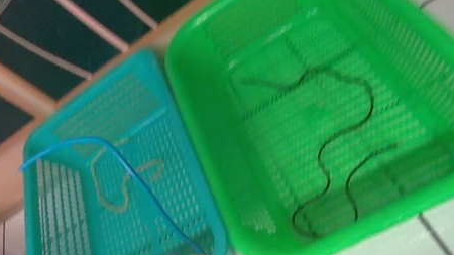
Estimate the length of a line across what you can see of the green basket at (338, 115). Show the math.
Real size ≈ 26.4 cm
Opposite edges: (199, 155), (450, 36)
Apparent size = √((450 − 199)² + (155 − 36)²) = 278 px
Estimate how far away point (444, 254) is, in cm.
36.3
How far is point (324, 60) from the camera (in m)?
0.524
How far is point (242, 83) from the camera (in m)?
0.581
